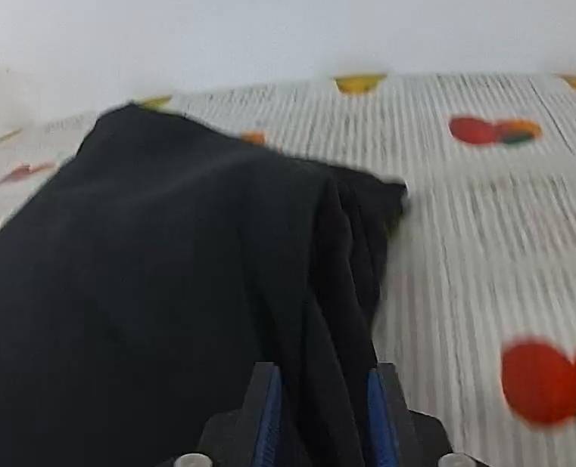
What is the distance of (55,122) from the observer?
56.4 cm

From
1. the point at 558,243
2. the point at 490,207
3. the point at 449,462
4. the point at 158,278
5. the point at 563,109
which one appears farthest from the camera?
the point at 563,109

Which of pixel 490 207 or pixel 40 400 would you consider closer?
pixel 40 400

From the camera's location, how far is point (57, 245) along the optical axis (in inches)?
9.18

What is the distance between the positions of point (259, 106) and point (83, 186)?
0.756 feet

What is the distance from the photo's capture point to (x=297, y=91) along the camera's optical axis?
47.8cm

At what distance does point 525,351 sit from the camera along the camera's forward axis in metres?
0.212

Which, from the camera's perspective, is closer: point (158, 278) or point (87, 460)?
point (87, 460)

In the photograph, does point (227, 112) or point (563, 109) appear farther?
point (227, 112)

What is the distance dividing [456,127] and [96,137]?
0.304 meters

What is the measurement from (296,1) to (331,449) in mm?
432

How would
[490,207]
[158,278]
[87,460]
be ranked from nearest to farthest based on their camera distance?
1. [87,460]
2. [158,278]
3. [490,207]

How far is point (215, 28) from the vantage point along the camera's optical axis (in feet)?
1.559

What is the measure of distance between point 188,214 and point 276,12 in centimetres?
32.2

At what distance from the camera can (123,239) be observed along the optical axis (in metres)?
0.222

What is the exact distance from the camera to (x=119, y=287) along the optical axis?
20.2 cm

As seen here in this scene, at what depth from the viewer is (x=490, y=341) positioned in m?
0.223

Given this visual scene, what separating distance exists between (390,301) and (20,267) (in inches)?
8.29

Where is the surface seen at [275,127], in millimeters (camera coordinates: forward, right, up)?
(429, -12, 99)

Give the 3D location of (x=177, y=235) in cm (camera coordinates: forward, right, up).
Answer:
(21.6, -5.2, -0.1)

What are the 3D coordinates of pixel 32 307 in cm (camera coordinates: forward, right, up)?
(20.8, -13.0, -3.6)

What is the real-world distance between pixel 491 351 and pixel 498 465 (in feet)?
0.207

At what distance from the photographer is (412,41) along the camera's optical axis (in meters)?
0.452
